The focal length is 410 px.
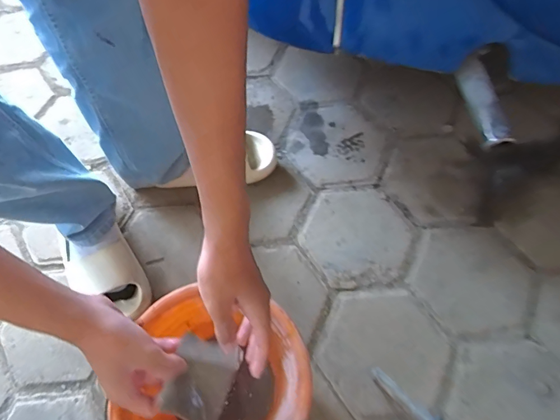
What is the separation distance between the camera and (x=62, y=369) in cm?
62.8

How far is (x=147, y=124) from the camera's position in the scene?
58.5cm

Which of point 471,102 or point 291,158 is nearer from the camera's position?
point 471,102

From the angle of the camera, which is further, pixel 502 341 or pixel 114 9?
pixel 502 341

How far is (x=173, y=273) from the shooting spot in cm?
70.2

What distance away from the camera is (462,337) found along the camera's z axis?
0.651m

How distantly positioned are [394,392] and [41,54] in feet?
3.463

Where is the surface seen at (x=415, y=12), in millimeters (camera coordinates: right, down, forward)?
(187, -274, 582)

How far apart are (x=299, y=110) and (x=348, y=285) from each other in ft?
1.303

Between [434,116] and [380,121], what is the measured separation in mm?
104

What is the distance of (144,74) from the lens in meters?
0.511

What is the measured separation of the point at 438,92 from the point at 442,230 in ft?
0.985

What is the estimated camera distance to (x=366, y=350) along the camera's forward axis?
0.639 metres

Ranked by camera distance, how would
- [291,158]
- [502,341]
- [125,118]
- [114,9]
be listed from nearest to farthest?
[114,9]
[125,118]
[502,341]
[291,158]

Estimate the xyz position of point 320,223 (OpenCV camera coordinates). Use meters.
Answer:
(0.072, 0.026, 0.745)

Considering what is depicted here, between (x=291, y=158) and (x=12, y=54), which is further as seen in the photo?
(x=12, y=54)

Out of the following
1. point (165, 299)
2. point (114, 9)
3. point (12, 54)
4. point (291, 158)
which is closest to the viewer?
point (114, 9)

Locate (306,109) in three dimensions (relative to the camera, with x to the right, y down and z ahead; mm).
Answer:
(55, -215, 881)

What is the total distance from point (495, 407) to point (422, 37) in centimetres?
54.4

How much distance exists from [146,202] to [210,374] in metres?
0.426

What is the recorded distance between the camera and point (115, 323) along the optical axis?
37.0cm

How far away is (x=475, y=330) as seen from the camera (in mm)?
653

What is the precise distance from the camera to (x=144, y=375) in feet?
1.388
